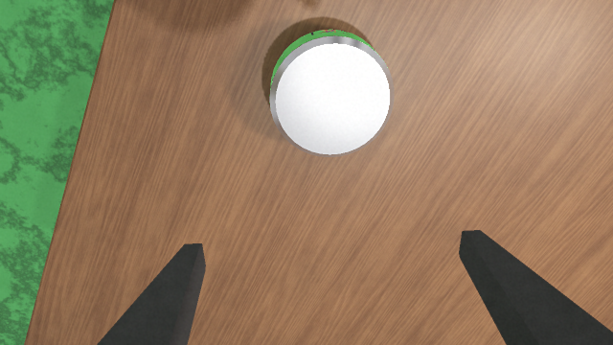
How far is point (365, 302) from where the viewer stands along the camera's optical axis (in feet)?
1.391

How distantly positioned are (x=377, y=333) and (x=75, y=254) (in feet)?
0.965

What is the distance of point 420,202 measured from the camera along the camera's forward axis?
376 millimetres

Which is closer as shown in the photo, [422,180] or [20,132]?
[422,180]

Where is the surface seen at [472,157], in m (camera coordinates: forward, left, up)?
(0.359, -0.135, 0.012)

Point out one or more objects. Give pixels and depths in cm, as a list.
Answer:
- can (330, 93): 29.3 cm

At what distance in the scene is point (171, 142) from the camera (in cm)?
34.0

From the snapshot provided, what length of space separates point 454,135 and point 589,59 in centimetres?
11.0

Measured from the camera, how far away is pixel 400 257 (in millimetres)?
402

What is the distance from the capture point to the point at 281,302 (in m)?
0.419

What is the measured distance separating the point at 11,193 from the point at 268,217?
134.6cm

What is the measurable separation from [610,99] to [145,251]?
40.0 cm

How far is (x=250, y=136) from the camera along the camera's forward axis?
1.120 ft

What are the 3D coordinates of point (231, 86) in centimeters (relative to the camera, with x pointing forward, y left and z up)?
(32.3, 5.5, 6.3)

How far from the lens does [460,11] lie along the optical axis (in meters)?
0.307

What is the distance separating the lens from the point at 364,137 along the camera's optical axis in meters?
0.308

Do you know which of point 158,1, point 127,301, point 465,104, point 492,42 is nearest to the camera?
point 158,1
